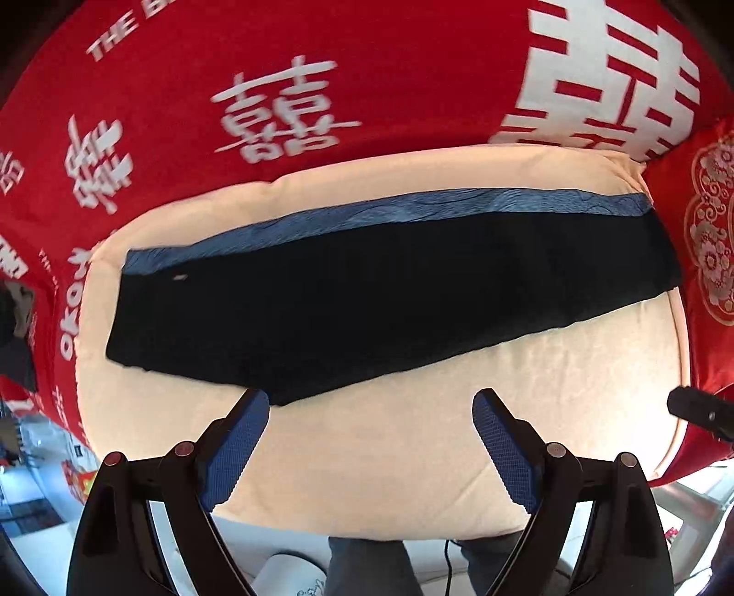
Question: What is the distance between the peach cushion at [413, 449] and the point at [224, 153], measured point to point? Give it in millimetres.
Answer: About 436 millimetres.

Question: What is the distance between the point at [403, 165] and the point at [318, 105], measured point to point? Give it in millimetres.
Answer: About 131 millimetres.

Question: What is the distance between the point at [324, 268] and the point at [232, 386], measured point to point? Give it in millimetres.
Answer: About 180 millimetres.

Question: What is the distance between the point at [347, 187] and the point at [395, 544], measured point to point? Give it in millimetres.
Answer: About 471 millimetres.

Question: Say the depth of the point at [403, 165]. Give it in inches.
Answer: About 12.6 inches.

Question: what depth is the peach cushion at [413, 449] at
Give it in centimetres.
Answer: About 25.9 centimetres.

